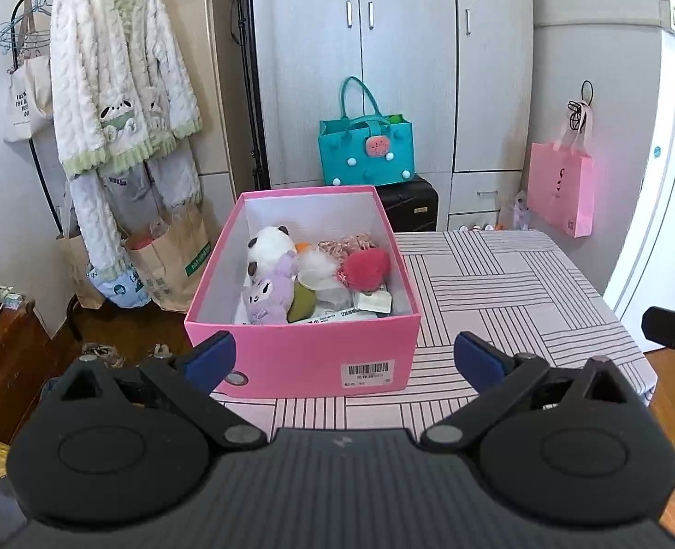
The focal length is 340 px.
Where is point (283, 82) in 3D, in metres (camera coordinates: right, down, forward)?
(-0.180, -0.629, 1.002)

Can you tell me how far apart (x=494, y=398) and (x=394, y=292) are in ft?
1.04

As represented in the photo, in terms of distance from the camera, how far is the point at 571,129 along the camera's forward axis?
0.86 metres

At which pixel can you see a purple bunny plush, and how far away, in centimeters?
(268, 295), 38.1 centimeters

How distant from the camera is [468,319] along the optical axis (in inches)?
16.54

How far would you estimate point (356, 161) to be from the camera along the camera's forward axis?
39.90 inches

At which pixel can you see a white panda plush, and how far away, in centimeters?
(269, 246), 45.1 centimeters

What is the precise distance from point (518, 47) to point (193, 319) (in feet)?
4.54

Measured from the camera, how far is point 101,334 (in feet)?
4.16

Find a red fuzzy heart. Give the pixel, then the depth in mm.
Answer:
(367, 267), 398 mm

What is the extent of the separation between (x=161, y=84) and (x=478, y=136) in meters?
1.17

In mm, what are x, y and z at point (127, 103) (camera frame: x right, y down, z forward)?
(-585, -461, 735)

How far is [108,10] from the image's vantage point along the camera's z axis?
560mm

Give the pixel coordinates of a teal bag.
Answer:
[367, 154]

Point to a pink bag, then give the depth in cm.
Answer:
(561, 190), 93.5 cm

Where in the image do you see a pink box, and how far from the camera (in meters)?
[293, 352], 0.292 meters

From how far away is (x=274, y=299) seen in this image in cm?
37.8

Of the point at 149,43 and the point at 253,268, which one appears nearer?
the point at 253,268

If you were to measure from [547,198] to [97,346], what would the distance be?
182.2 centimetres

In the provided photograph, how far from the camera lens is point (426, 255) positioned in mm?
546

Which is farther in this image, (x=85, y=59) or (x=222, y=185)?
(x=222, y=185)

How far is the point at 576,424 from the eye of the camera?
0.181 feet

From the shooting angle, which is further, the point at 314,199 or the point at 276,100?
the point at 276,100
